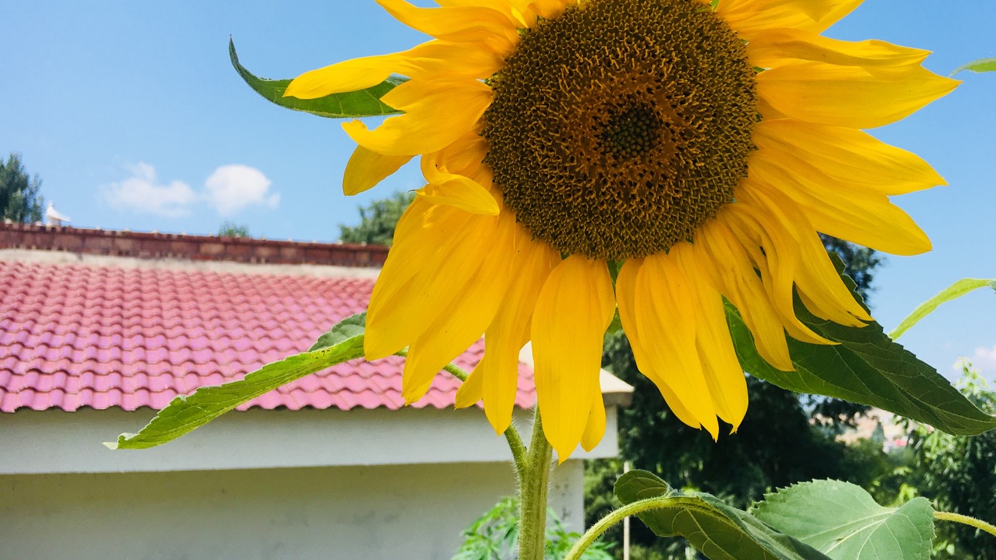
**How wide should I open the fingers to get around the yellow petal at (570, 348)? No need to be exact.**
0.03 meters

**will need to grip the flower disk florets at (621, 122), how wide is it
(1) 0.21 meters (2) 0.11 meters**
(2) 0.11 meters

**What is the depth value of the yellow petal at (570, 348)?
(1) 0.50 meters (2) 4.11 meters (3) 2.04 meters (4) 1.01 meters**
(1) 0.50 meters

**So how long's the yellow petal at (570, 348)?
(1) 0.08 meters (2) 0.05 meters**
(1) 0.08 meters

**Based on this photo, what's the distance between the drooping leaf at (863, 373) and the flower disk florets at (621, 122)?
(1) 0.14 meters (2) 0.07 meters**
(1) 0.14 meters

